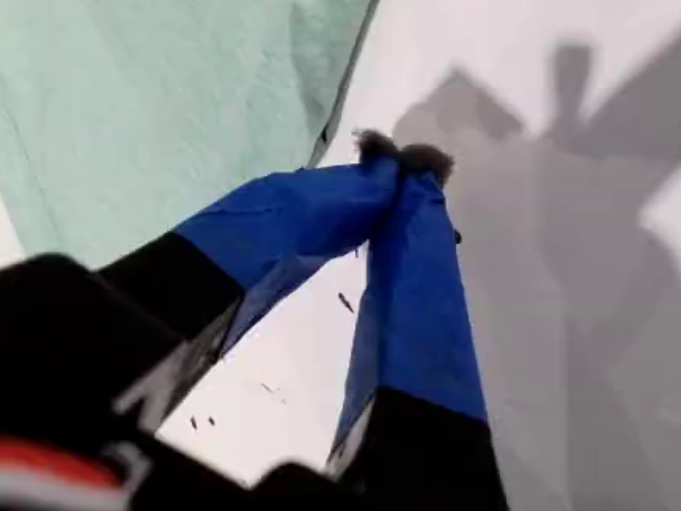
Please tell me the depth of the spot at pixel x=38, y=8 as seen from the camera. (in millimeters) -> About 252 millimeters.
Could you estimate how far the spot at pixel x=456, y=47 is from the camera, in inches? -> About 6.0 inches.
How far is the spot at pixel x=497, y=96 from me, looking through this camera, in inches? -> About 5.9 inches.
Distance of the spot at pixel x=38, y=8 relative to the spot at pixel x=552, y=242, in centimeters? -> About 18.7 centimeters.
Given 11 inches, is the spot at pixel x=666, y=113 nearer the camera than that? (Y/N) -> Y.
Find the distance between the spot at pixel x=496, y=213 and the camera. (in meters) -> About 0.160 meters.
